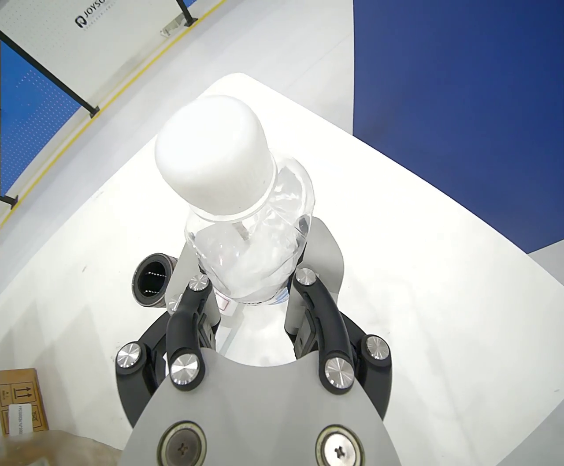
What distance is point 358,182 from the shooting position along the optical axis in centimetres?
24.1

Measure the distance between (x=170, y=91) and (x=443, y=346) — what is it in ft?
7.413

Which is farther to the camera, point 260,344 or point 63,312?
point 63,312

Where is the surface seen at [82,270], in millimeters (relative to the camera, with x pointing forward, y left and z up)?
(358, 311, -72)

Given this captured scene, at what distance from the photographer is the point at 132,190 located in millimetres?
381

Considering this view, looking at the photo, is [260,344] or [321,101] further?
[321,101]

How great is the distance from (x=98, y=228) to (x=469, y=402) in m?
0.530

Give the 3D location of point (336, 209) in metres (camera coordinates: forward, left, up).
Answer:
(0.238, -0.078, 0.021)

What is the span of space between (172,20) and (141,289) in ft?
9.715

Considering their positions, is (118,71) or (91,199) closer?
(91,199)

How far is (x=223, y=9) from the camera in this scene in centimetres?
199.1

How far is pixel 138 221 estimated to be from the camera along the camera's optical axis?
1.142 ft

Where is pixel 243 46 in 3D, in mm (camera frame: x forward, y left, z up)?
(1628, 179, 1443)

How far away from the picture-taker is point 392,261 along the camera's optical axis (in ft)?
0.656

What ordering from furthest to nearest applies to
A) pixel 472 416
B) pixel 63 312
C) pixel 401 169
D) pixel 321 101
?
pixel 321 101 → pixel 63 312 → pixel 401 169 → pixel 472 416

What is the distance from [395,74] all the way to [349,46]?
1084mm

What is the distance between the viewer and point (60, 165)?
6.803 feet

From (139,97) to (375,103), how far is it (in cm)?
219.1

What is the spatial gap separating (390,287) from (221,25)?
2.611 m

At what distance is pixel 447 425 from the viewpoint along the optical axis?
0.145 metres

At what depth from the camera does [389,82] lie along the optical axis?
1.657 feet

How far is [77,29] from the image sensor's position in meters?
1.724

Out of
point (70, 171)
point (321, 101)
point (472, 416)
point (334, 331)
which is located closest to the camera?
point (334, 331)
